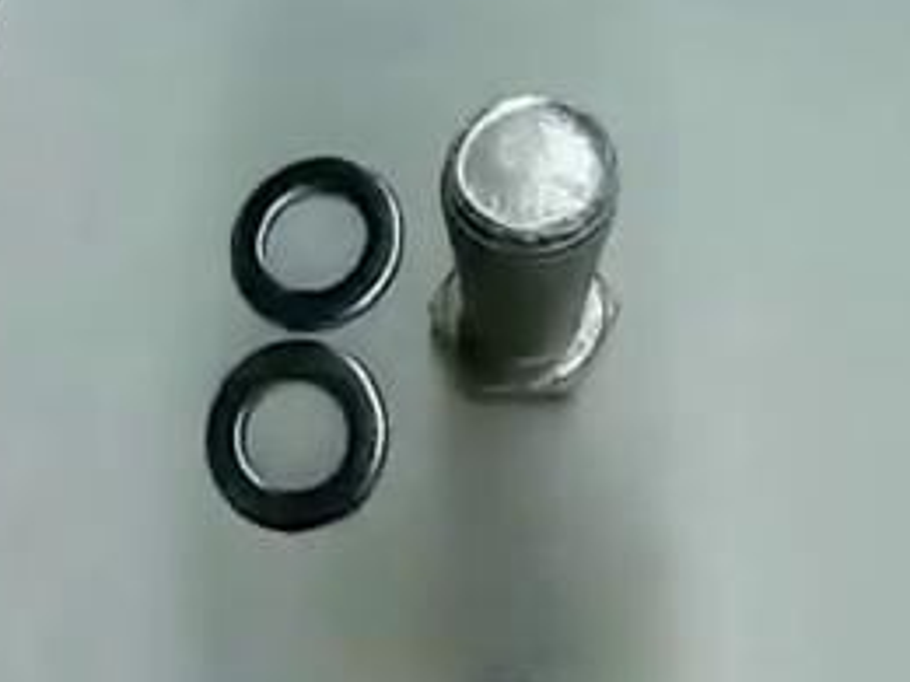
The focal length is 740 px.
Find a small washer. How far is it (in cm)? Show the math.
Location: (327, 176)
Endpoints: (254, 306), (380, 180)
Span in pixels = √((380 − 254)² + (306 − 180)²) = 178 px
Actual span ≈ 3.6 cm
Depth = focal length × actual span / span in pixels = 740 × 3.6 / 178 = 15.0 cm
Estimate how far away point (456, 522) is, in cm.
13.6
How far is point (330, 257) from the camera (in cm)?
14.3
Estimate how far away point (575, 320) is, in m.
0.113
